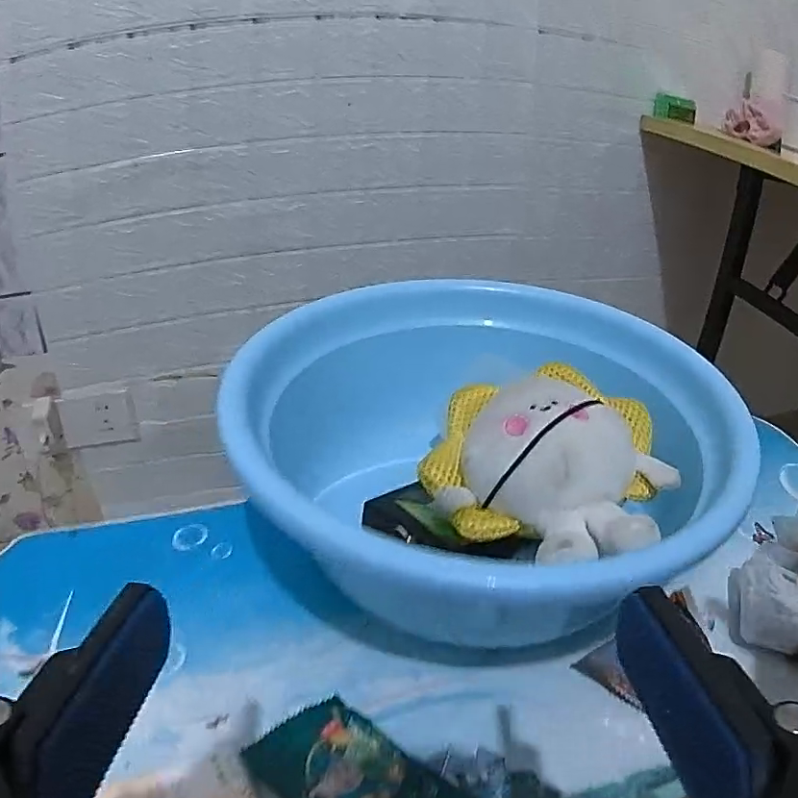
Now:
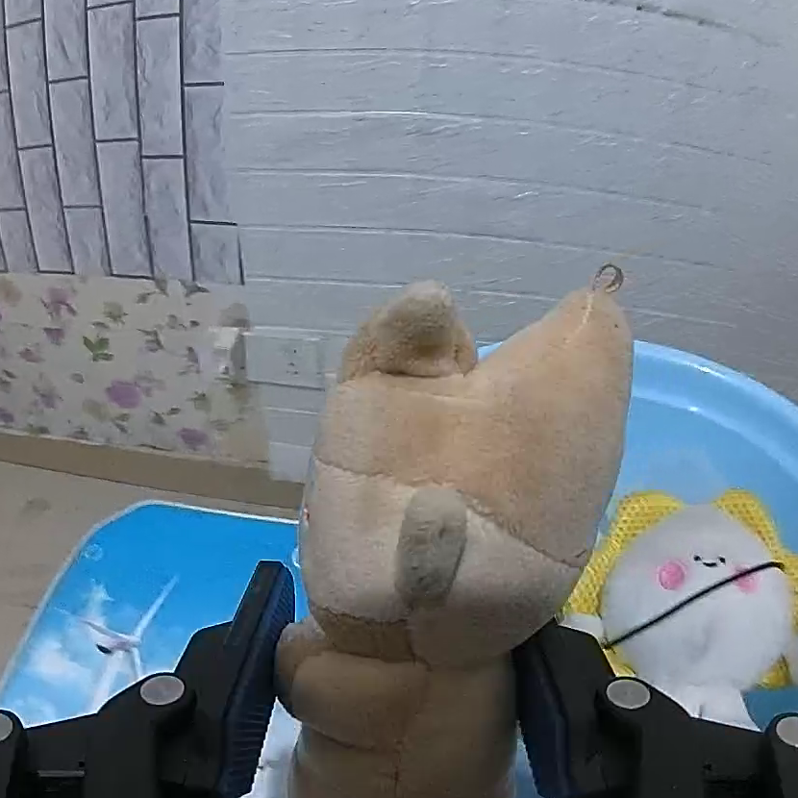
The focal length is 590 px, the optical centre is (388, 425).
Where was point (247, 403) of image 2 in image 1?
[72, 472]
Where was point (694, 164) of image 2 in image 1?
[446, 147]
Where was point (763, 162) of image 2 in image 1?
[510, 131]
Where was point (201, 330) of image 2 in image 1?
[14, 407]
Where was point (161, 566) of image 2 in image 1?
[55, 586]
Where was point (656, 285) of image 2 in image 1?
[430, 264]
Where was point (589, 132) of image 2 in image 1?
[346, 137]
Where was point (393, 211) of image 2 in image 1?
[177, 249]
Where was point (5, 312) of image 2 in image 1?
out of view
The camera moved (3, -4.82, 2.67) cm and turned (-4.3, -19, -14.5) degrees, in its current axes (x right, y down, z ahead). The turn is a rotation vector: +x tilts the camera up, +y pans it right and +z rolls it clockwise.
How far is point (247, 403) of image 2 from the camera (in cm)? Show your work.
Same point in image 1: (72, 472)
Lens distortion: too large to triangulate
Depth ≈ 92.9 cm
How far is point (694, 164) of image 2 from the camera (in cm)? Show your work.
Same point in image 1: (446, 147)
Lens distortion: too large to triangulate
Depth ≈ 58.8 cm
